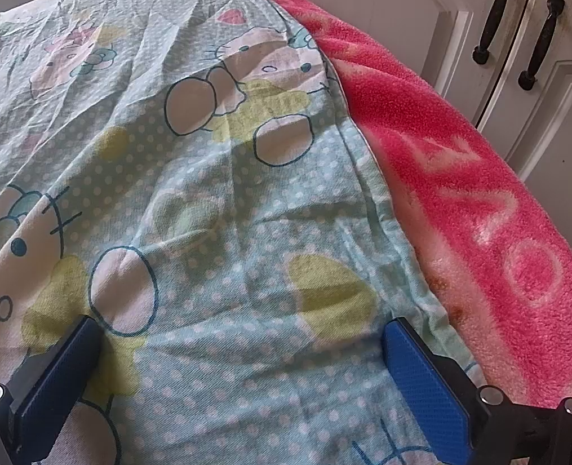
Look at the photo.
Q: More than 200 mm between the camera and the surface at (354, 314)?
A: no
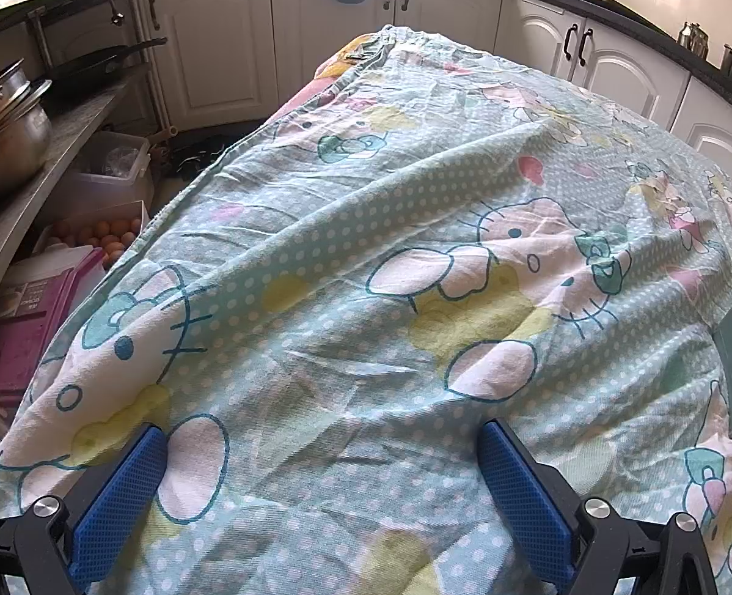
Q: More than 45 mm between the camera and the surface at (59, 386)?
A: yes
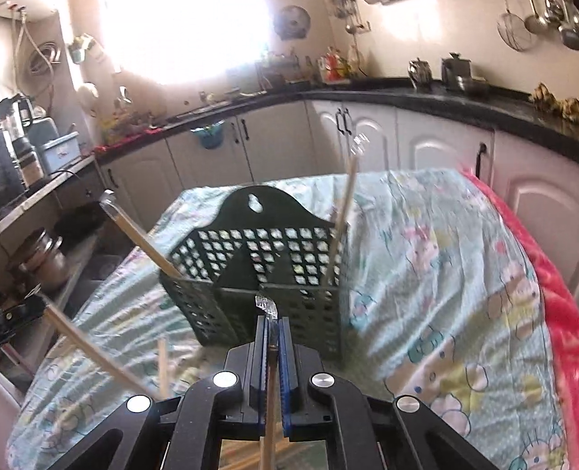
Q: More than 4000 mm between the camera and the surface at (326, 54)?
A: no
